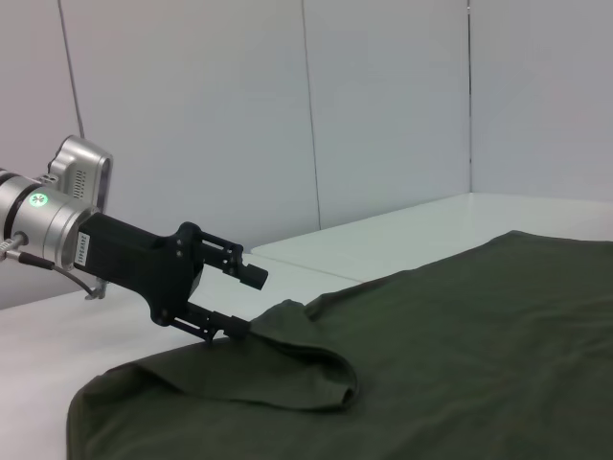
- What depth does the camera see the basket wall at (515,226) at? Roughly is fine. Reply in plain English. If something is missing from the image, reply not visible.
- not visible
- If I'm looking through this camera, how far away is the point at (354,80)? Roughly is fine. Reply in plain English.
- 43 inches, roughly.
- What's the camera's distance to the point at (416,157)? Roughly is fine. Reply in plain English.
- Estimated at 47 inches.
